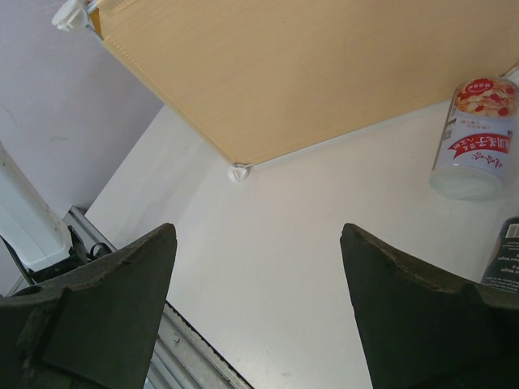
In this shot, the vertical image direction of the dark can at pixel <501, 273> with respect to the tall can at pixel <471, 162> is down.
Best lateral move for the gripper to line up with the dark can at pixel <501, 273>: right.
